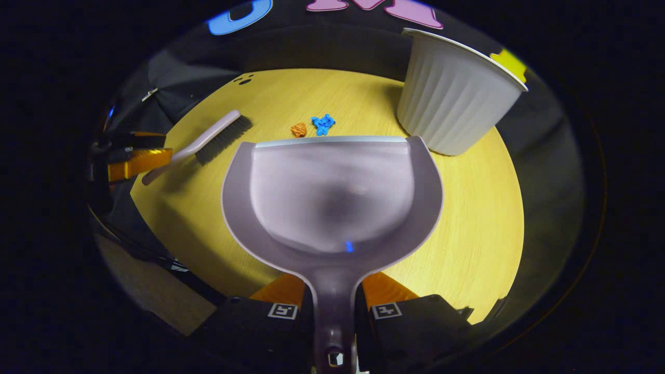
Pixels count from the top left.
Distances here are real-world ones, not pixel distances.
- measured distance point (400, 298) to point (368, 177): 5.3 inches
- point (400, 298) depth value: 3.0 inches
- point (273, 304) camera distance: 2.6 inches
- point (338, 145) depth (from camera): 7.0 inches
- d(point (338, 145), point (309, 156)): 1.4 inches
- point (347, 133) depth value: 11.1 inches
